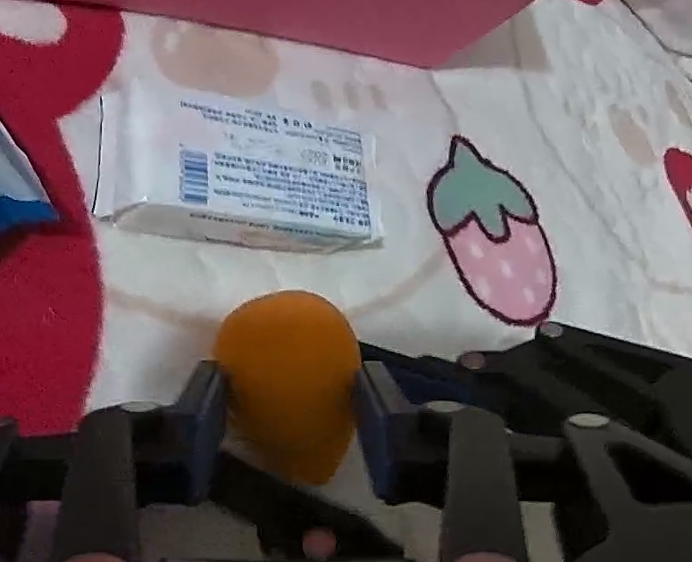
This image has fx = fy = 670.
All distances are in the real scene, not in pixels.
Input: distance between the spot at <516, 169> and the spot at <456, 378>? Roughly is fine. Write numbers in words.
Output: one hundred forty millimetres
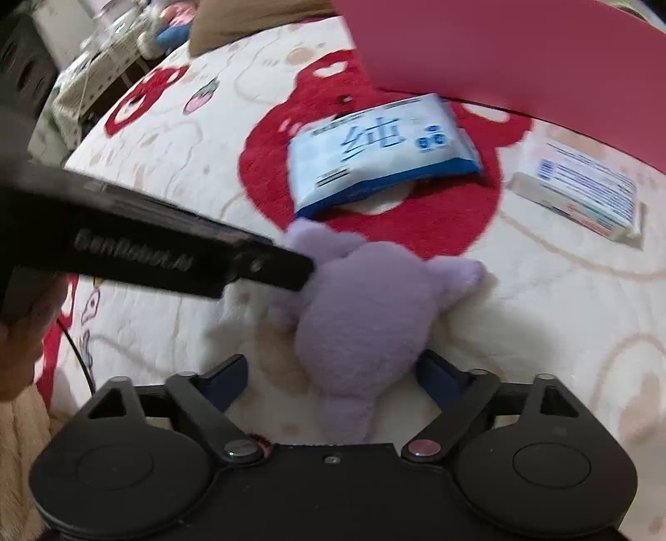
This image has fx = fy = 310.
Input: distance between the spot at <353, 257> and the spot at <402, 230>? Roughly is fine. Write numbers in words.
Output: forty-eight millimetres
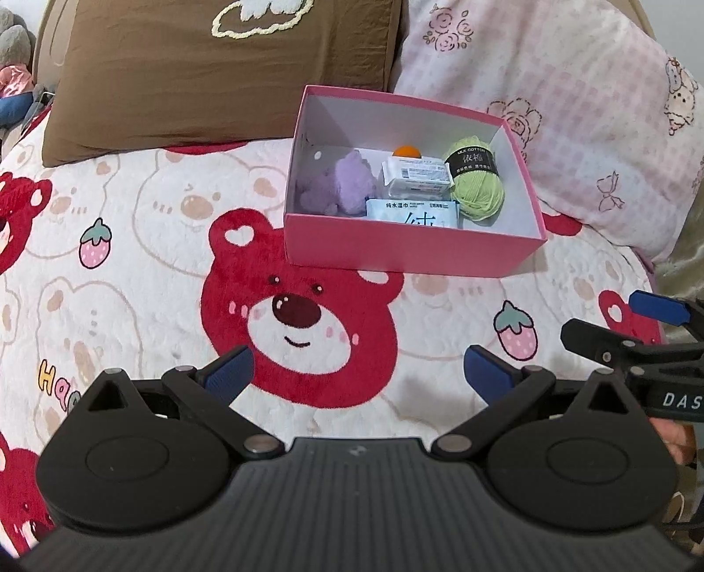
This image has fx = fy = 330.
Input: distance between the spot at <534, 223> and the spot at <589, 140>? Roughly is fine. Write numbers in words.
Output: two hundred thirty millimetres
